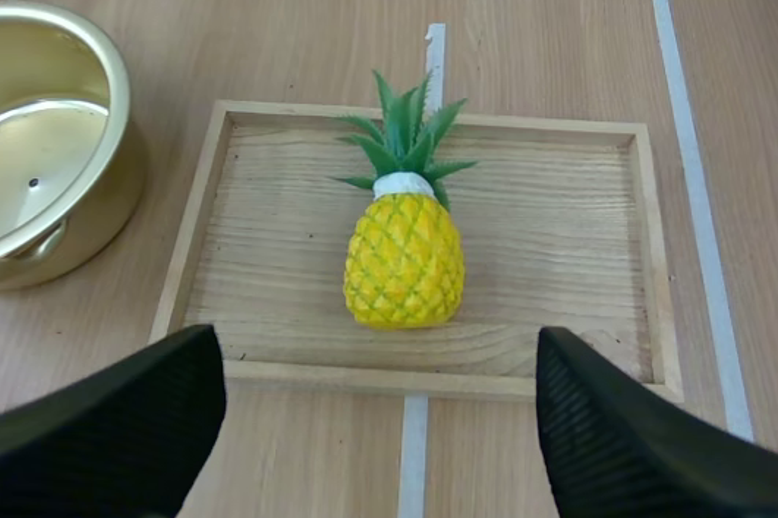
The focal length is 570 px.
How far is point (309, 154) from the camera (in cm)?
34.4
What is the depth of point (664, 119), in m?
0.371
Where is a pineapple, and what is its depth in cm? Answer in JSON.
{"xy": [405, 271], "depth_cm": 25.2}
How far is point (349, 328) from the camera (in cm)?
29.8
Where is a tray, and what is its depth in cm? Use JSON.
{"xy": [554, 212], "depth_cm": 33.0}
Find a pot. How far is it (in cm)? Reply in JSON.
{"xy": [56, 148], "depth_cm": 34.4}
